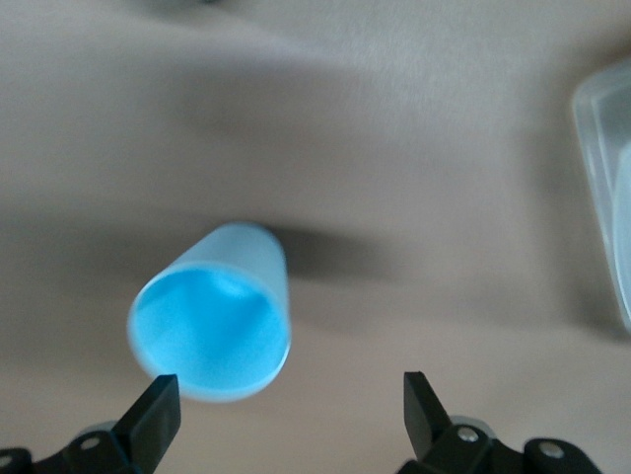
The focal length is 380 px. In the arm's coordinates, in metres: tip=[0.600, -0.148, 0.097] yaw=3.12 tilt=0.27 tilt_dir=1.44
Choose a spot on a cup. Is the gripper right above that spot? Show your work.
Cup: at (209, 323)
Where the gripper would land: (305, 269)
Error right in the picture ~ -0.060 m
Error up in the picture ~ -0.022 m
Picture right, in the arm's axes = (cos(yaw), sin(yaw)) = (cos(3.12), sin(3.12)) = (-1.000, 0.022)
Picture up, in the arm's axes = (-sin(yaw), cos(yaw)) = (-0.022, -1.000)
Move = error right * picture right + error up * picture up = -0.060 * (-1.000, 0.022) + (-0.022) * (-0.022, -1.000) = (0.060, 0.021) m
Goal = tip + move = (0.600, -0.148) + (0.060, 0.021) = (0.660, -0.127) m
Distance to move = sqrt(0.060**2 + 0.021**2) = 0.064 m
Lined up (within 0.02 m)? 0.064 >= 0.02, so no
